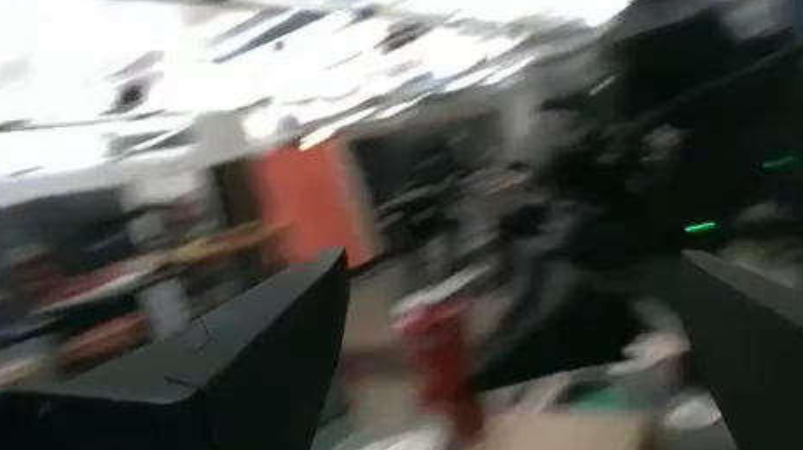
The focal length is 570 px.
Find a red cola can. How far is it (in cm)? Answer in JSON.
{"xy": [432, 311], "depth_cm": 46.3}
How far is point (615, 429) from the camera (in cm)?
43.6
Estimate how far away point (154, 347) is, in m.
0.07
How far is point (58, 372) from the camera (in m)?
2.77
